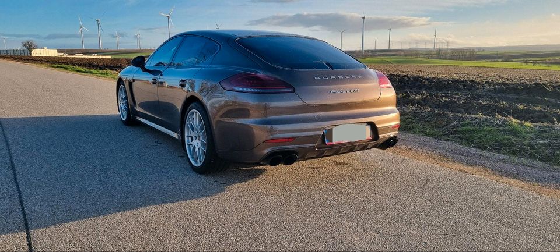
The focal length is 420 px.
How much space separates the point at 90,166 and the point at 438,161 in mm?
4011

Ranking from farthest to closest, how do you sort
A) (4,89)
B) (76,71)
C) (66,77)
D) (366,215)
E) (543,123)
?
1. (76,71)
2. (66,77)
3. (4,89)
4. (543,123)
5. (366,215)

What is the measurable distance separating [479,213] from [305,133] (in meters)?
1.56

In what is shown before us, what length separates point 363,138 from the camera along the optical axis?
4.12m

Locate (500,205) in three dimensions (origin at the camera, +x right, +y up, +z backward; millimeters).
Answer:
(1887, -678, -3594)

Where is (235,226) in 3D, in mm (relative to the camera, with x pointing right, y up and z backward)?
(-323, -736, -3084)

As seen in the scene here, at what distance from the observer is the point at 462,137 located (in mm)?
6414

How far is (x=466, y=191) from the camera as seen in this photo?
3938 millimetres

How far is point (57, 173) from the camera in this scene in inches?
169

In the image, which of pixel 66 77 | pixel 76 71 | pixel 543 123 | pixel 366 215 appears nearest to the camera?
pixel 366 215

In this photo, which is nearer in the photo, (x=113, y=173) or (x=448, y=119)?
(x=113, y=173)

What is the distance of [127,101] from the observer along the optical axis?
268 inches

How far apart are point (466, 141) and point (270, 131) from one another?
3.81 m

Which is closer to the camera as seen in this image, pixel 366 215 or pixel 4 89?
pixel 366 215

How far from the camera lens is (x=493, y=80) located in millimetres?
17641

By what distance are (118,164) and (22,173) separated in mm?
913

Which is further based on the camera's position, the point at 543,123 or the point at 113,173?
the point at 543,123

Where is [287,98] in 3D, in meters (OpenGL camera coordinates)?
(0.06, 0.25, -3.73)

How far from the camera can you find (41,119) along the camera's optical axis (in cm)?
750

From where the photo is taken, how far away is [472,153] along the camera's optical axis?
18.0 ft

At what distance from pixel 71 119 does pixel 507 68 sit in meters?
42.3

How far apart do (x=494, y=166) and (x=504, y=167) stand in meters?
0.11

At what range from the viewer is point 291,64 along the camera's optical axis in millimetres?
3979
